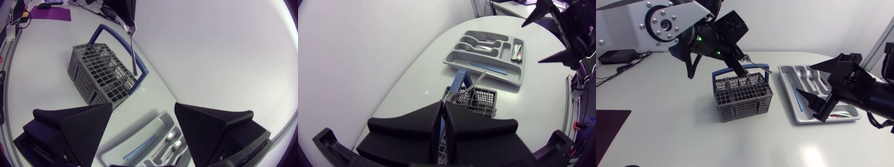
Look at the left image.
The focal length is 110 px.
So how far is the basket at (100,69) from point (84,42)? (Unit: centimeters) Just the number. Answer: 32.6
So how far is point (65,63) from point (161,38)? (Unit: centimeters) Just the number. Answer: 66.6
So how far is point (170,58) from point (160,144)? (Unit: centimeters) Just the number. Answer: 58.2
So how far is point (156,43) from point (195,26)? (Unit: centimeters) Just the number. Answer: 32.7
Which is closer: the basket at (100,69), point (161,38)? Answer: basket at (100,69)
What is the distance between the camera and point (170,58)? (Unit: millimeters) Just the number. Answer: 741
